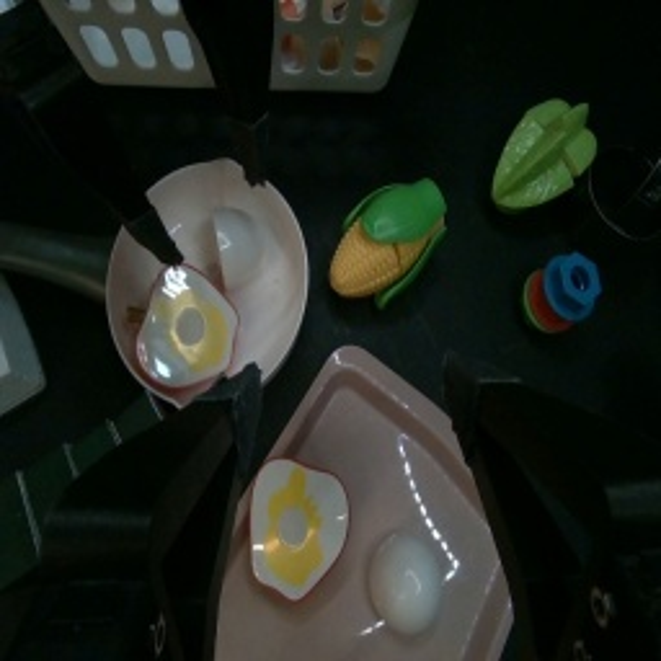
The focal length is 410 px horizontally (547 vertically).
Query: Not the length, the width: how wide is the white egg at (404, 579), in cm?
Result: About 4.4 centimeters.
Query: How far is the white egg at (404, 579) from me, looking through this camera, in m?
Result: About 0.246 meters.
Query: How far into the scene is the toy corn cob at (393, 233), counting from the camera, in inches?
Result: About 10.8 inches.
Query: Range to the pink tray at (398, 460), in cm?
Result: About 28.4 centimeters.
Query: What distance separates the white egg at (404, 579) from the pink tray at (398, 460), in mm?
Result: About 60 millimeters.
